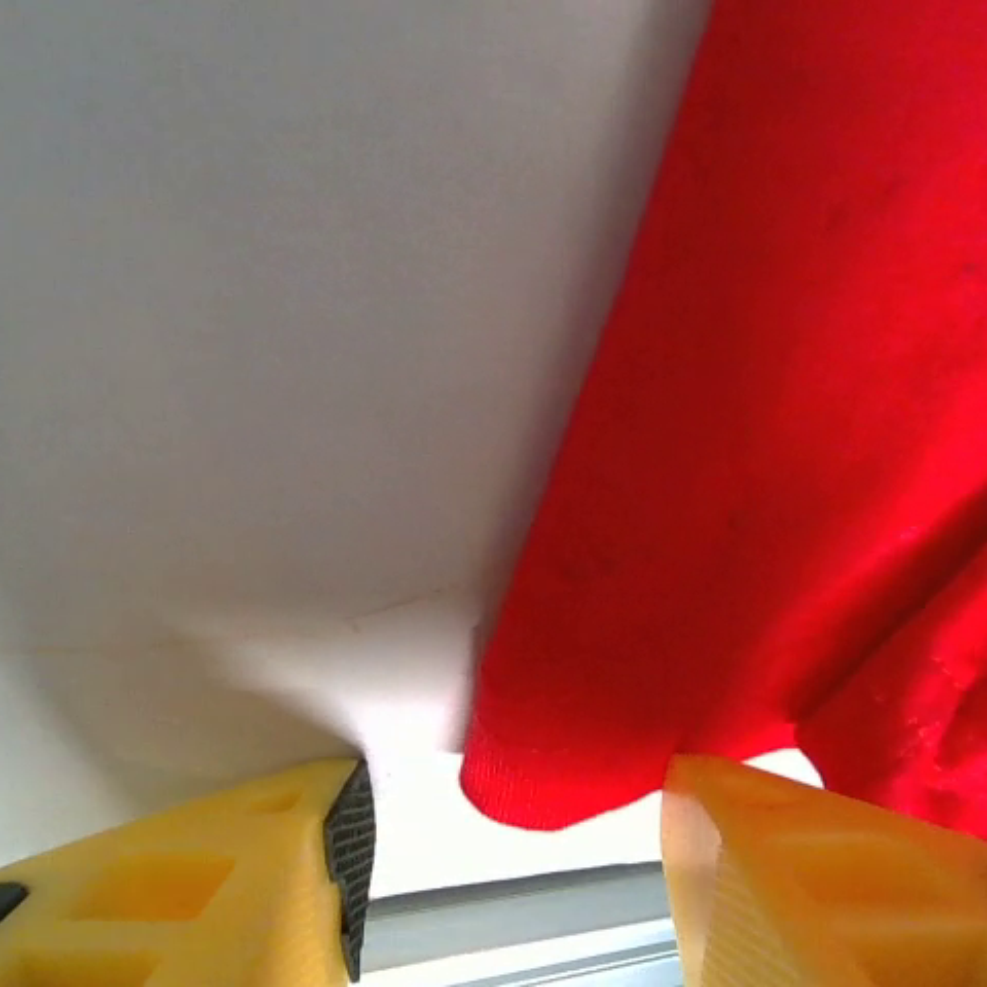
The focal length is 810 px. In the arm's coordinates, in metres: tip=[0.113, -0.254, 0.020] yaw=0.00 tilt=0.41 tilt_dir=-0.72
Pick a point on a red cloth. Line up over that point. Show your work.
Red cloth: pixel (848, 519)
Where the gripper would land: (502, 765)
Error right in the picture ~ 0.038 m
Error up in the picture ~ 0.030 m
Picture right, in the arm's axes = (cos(yaw), sin(yaw)) = (cos(0.00), sin(0.00)) = (1.000, 0.000)
Picture up, in the arm's axes = (-sin(yaw), cos(yaw)) = (0.000, 1.000)
Move = error right * picture right + error up * picture up = 0.038 * (1.000, 0.000) + 0.030 * (0.000, 1.000) = (0.038, 0.030) m
Target = tip + move = (0.113, -0.254) + (0.038, 0.030) = (0.151, -0.224) m
Distance to move = sqrt(0.038**2 + 0.030**2) = 0.048 m
Lined up to begin with (within 0.02 m)? 0.048 >= 0.02, so no
